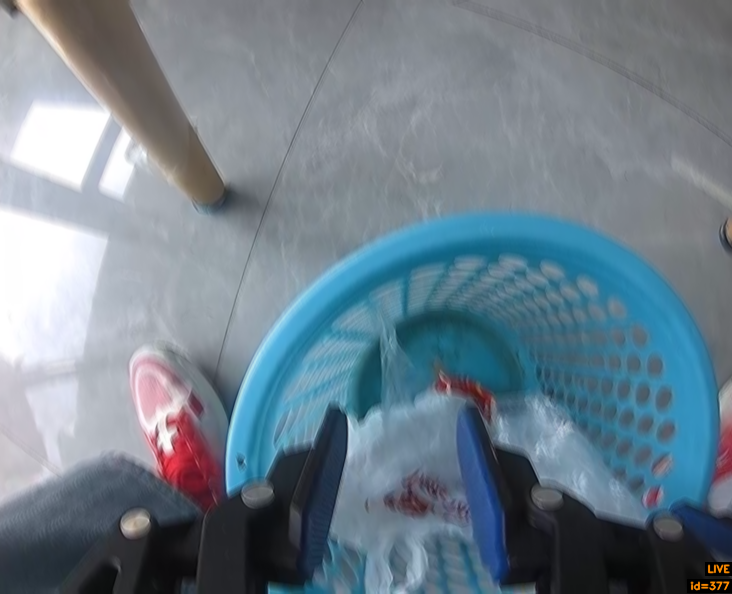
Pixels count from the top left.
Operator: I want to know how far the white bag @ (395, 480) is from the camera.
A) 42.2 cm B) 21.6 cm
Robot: B) 21.6 cm
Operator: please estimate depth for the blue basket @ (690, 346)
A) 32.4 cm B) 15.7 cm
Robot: B) 15.7 cm
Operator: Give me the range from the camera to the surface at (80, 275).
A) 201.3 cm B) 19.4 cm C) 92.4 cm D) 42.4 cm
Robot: D) 42.4 cm
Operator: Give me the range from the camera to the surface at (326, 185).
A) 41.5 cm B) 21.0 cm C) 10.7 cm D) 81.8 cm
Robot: A) 41.5 cm
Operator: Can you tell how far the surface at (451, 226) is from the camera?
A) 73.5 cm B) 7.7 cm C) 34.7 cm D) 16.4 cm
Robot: D) 16.4 cm
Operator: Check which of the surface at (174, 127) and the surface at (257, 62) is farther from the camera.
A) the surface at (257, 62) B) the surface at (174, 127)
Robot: A) the surface at (257, 62)
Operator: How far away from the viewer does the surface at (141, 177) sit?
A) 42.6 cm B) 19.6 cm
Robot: A) 42.6 cm
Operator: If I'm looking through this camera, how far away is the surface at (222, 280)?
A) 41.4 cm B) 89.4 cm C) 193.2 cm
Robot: A) 41.4 cm
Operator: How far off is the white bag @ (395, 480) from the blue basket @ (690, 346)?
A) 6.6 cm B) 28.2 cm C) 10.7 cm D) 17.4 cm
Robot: D) 17.4 cm
